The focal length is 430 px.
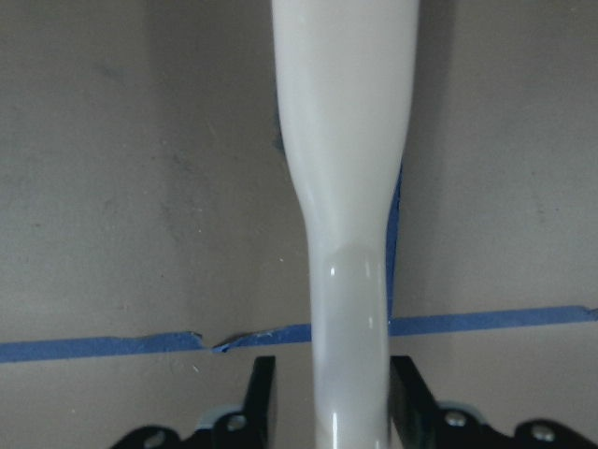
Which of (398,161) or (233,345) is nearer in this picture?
(398,161)

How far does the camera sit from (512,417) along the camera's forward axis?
0.235m

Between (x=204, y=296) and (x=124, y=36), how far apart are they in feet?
0.349

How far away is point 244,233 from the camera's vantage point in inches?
7.17

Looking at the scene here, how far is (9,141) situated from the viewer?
0.523 ft

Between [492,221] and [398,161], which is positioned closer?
[398,161]

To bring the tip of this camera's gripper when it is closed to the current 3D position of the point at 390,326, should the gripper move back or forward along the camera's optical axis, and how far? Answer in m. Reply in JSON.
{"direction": "forward", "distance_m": 0.046}

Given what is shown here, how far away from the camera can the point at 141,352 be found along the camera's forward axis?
19.5cm

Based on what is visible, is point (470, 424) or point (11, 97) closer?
point (470, 424)

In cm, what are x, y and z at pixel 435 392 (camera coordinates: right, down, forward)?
(6.8, 8.8, 22.3)

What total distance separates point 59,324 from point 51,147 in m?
0.077

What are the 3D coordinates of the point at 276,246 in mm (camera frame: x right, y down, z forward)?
(-12, 11, 186)

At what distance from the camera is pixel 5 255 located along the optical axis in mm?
173

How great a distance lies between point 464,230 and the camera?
0.193 meters

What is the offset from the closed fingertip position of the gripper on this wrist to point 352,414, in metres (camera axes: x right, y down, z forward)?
(0.003, -0.003, -0.032)

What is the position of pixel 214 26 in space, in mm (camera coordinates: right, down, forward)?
(-32, -70, 155)

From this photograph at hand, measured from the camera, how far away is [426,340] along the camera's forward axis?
211 millimetres

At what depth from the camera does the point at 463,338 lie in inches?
8.40

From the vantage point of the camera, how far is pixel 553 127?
182mm

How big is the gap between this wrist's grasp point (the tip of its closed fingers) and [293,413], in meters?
0.069

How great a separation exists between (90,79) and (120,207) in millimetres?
49

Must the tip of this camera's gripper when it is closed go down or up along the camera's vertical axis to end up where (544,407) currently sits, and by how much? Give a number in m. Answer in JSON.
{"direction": "down", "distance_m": 0.042}

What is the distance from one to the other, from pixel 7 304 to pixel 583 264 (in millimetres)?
260

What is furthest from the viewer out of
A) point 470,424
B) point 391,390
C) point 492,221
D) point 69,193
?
point 492,221

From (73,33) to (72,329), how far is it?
0.120 meters

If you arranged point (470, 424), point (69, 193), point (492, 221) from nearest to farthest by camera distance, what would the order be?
point (470, 424)
point (69, 193)
point (492, 221)
